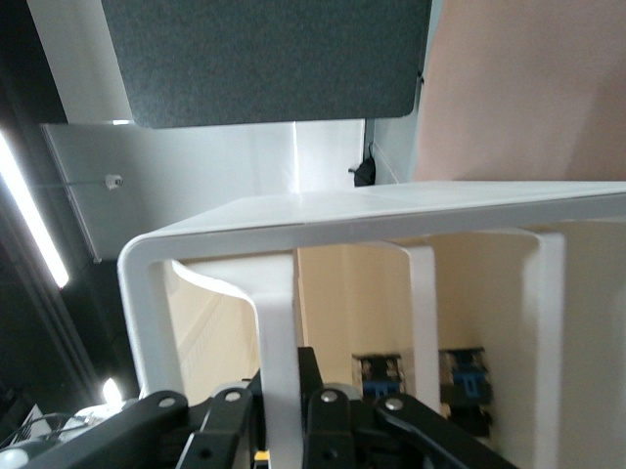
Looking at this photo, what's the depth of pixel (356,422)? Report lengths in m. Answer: The depth is 0.109 metres.
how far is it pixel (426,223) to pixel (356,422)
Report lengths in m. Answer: approx 0.094 metres
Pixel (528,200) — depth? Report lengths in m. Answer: Pixel (528,200) sits about 0.174 metres away.
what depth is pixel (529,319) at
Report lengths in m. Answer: I'd estimate 0.207 metres.
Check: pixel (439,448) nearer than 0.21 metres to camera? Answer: Yes
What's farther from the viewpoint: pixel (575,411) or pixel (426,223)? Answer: It's pixel (575,411).
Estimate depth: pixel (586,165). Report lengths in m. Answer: Looks like 0.278 metres.
